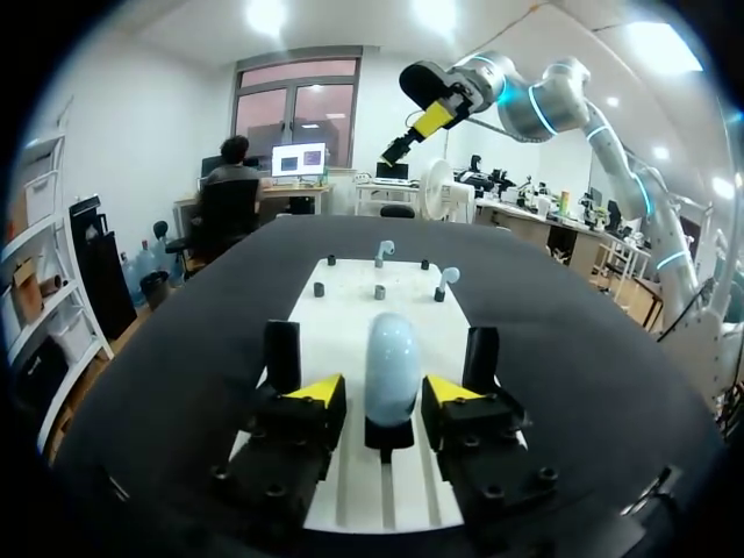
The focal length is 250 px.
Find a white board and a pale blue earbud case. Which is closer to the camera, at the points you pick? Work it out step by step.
White board: pixel (342, 286), depth ≈ 25.8 cm
Pale blue earbud case: pixel (391, 353), depth ≈ 9.2 cm
Depths: 9.2 < 25.8
Closer: pale blue earbud case
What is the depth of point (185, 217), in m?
1.846
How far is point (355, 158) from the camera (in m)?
2.519
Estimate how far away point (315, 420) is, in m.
0.068
